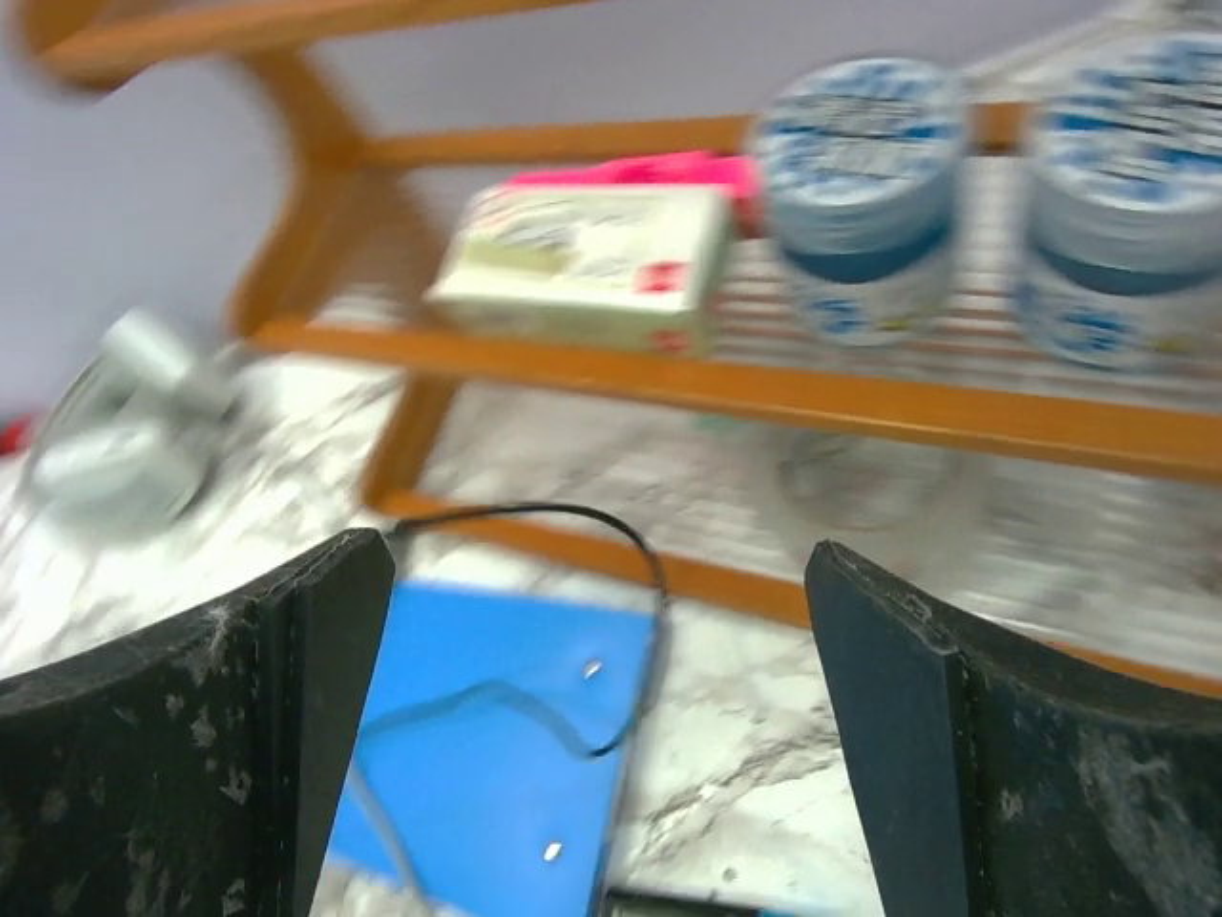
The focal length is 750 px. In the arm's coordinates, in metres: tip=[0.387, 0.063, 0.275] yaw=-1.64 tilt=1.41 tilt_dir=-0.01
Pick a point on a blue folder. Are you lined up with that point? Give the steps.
Blue folder: at (478, 784)
Where the gripper would land if lowered vertically: (800, 759)
Gap right in the picture: about -0.164 m
Gap up in the picture: about -0.003 m
Picture right, in the arm's axes = (cos(yaw), sin(yaw)) = (cos(-1.64), sin(-1.64)) = (-0.069, -0.998)
Picture up, in the arm's axes = (-sin(yaw), cos(yaw)) = (0.998, -0.069)
Move = gap right * picture right + gap up * picture up = -0.164 * (-0.069, -0.998) + (-0.003) * (0.998, -0.069) = (0.008, 0.164) m
New position = tip + move = (0.387, 0.063) + (0.008, 0.164) = (0.395, 0.227) m
Distance to move = sqrt(0.008^2 + 0.164^2) = 0.164 m
Lined up (within 0.02 m)? 0.164 >= 0.02, so no
